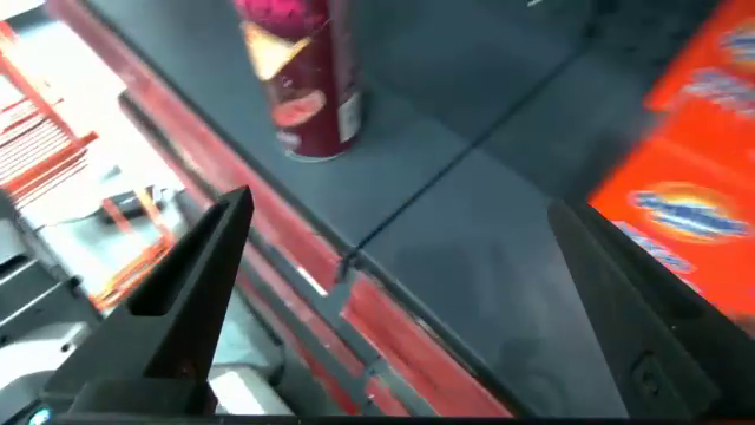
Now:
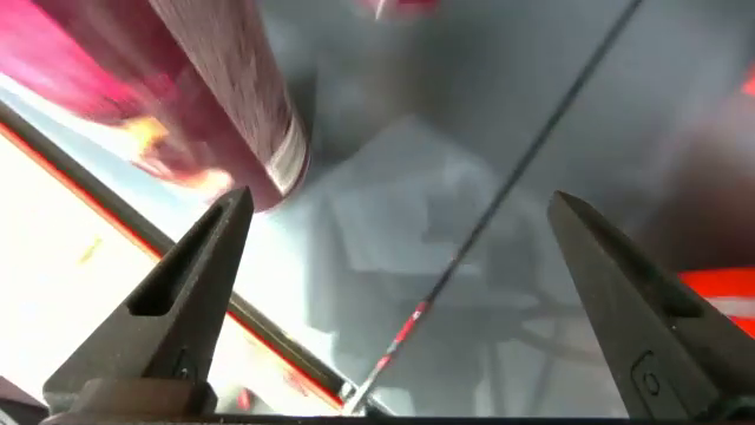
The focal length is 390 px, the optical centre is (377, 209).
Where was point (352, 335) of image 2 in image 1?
[355, 215]
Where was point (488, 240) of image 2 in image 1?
[463, 172]
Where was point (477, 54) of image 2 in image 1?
[471, 70]
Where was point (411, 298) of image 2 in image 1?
[401, 199]
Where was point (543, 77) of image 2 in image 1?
[516, 86]
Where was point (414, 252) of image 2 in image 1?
[408, 173]
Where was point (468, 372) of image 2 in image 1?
[435, 248]
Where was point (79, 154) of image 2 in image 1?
[201, 97]
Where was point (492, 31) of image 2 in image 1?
[483, 59]
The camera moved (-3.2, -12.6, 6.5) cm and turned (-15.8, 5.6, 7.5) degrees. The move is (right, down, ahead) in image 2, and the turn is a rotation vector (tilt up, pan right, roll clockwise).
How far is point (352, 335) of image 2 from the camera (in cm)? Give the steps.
Match in image 1: (355, 215)
Lens distortion: small
Without the rotation = (355, 215) rotated by (15.8, -5.6, -7.5) degrees = (309, 110)
Parallax in y = 110 − 335 = -225 px
Pixels from centre = 110 − 209 = -99 px
Depth = (focal length × move down − pixels from centre × move ahead) ÷ parallax = (390 × (-12.6) − (-99) × 6.5) ÷ (-225) = (-4914 − (-643.5)) ÷ (-225) = -4270.5 ÷ (-225) = 19.0 cm
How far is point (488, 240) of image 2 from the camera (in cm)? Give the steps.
Match in image 1: (463, 172)
Lens distortion: small
Without the rotation = (463, 172) rotated by (15.8, -5.6, -7.5) degrees = (415, 50)
Parallax in y = 50 − 240 = -190 px
Pixels from centre = 50 − 209 = -159 px
Depth = (focal length × move down − pixels from centre × move ahead) ÷ parallax = (390 × (-12.6) − (-159) × 6.5) ÷ (-190) = (-4914 − (-1033.5)) ÷ (-190) = -3880.5 ÷ (-190) = 20.4 cm
